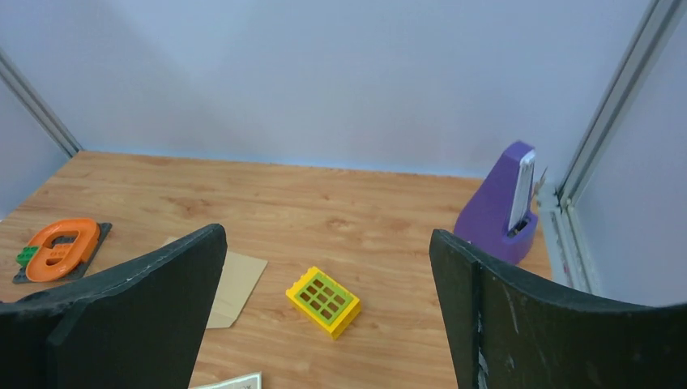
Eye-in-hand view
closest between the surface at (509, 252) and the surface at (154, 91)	The surface at (509, 252).
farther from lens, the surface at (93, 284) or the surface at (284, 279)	The surface at (284, 279).
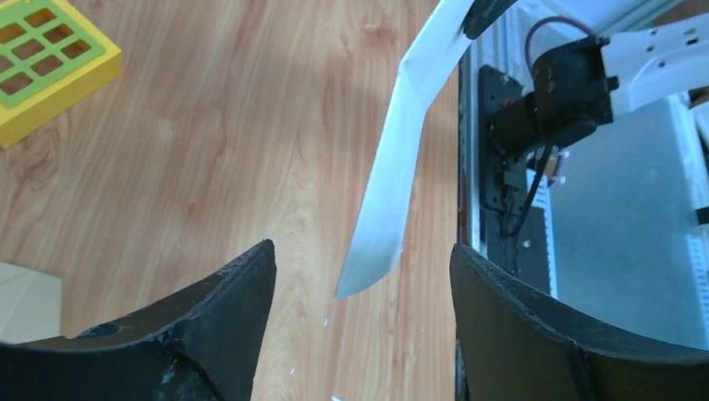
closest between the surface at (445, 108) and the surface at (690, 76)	The surface at (690, 76).
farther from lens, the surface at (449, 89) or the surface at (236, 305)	The surface at (449, 89).
